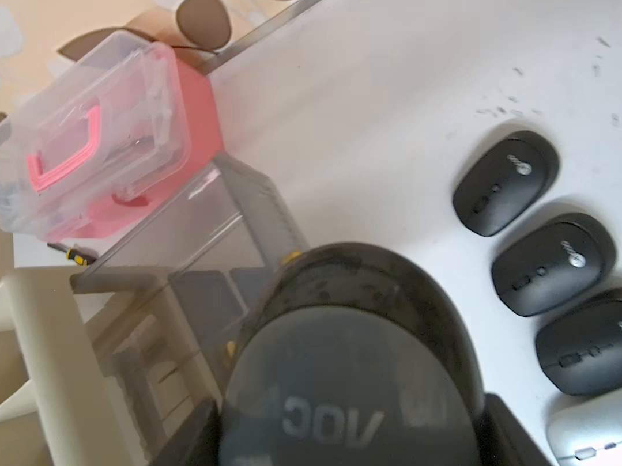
To end up at the matte black oval mouse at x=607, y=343, should the black mice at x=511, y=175 be nudged left or right?
right
If the gripper fingers can only open to 4 cm, is the black mice too wide to fit between them? Reply YES or NO.
YES
The matte black oval mouse is the goal: which vertical direction on screen gets the black mice there?
down
